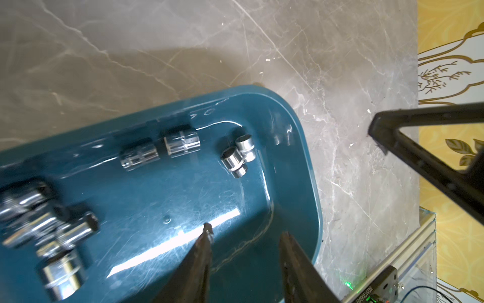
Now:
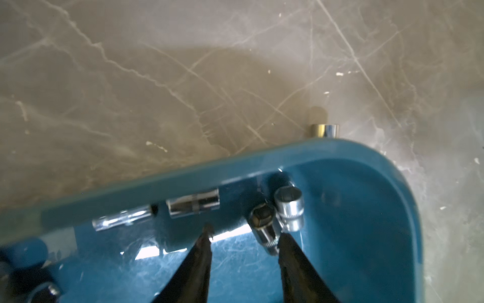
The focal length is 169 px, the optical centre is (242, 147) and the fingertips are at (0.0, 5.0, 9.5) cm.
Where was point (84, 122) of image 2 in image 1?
[100, 103]
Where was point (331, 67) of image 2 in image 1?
[262, 56]
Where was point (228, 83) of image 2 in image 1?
[194, 71]
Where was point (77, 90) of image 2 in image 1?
[93, 82]
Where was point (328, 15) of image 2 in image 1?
[254, 22]
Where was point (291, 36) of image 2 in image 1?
[232, 37]
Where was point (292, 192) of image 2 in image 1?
[246, 136]
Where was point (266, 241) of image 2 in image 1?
[232, 166]
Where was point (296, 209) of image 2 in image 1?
[249, 145]
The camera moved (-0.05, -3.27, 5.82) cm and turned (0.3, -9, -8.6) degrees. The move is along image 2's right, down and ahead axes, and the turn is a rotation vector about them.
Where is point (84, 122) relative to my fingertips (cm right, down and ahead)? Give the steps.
Same point in image 1: (100, 103)
Lens distortion: small
Without the rotation = (100, 103) rotated by (-0.3, 9, 8.6) degrees = (147, 92)
Disparity in x = 147 - 84 = 63 px
Pixels from centre = 147 - 242 = -95 px
Depth = (focal length * move right - pixels from centre * move ahead) / disparity = (169 * (-0.05) - (-95) * 5.82) / 63 = (-8.45 - (-552.9)) / 63 = 544.45 / 63 = 8.6 cm
Right of the camera = (x - centre x) * depth / focal length = (84 - 242) * 8.6 / 169 = -8.0 cm
Down from the camera = (y - centre y) * depth / focal length = (122 - 147) * 8.6 / 169 = -1.3 cm
From the fingertips = (right, down, depth) - fingertips = (-8.0, -1.3, 8.6) - (0.0, 5.0, 9.5) = (-8.0, -6.3, -0.9) cm
Between the fingers? no
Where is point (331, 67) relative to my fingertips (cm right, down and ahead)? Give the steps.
Same point in image 1: (262, 56)
Lens distortion: small, but non-square pixels can throw off triangulation
Depth by eye ≈ 12.1 cm
Right of the camera ≈ 6.4 cm
Down from the camera ≈ -5.3 cm
From the fingertips = (right, down, depth) - fingertips = (6.4, -5.3, 12.1) - (0.0, 5.0, 9.5) = (6.4, -10.3, 2.6) cm
Between the fingers? no
